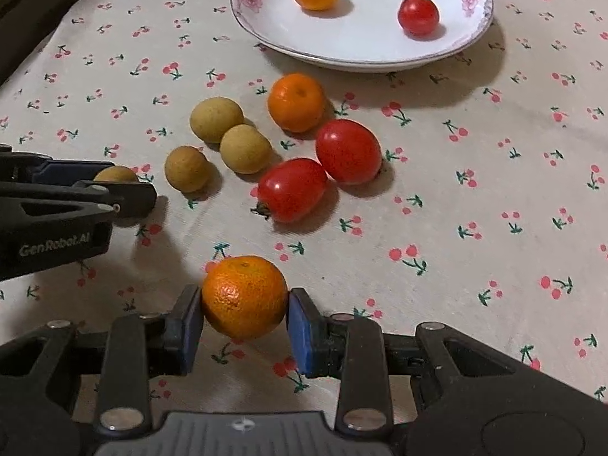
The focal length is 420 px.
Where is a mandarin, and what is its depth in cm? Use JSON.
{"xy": [243, 291], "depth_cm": 13.5}
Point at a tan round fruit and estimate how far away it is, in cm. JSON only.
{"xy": [212, 116], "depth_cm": 23.0}
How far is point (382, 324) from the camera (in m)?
0.174
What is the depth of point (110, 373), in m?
0.070
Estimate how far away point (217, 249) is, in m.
0.212
